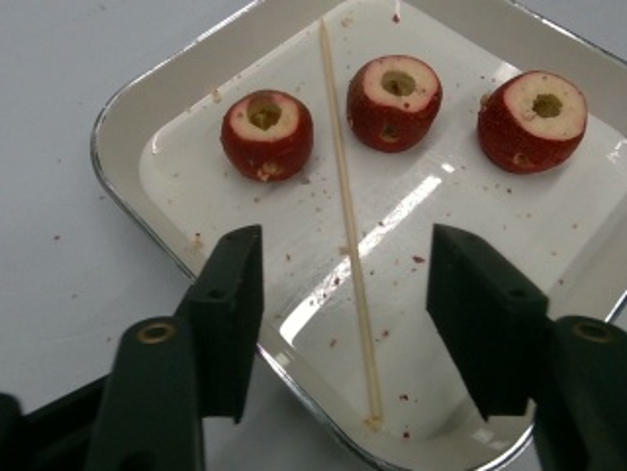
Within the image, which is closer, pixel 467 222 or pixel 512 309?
pixel 512 309

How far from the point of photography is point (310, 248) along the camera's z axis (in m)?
0.131

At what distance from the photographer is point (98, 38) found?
17.3 centimetres

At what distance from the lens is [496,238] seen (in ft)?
0.438

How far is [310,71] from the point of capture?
0.162 metres

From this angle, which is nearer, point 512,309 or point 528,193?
point 512,309

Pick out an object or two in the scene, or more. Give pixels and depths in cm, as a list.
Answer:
- thin wooden skewer (351, 226): 13.4 cm
- white tray (132, 108): 13.9 cm

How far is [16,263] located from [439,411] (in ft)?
0.436

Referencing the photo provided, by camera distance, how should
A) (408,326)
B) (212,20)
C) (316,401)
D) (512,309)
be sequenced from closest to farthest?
(512,309) → (316,401) → (408,326) → (212,20)

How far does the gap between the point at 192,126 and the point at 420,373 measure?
0.111 metres

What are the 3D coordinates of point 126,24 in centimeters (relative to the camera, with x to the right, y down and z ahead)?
(-7.9, -8.9, 17.7)

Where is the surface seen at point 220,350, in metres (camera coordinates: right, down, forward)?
(-0.014, 0.018, 0.065)

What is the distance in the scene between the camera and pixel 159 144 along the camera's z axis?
14.8 cm

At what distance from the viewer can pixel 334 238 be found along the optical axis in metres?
0.132

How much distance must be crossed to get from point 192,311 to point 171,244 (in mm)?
60

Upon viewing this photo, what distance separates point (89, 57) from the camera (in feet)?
0.553

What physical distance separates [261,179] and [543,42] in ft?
0.375

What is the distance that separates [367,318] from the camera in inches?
4.79
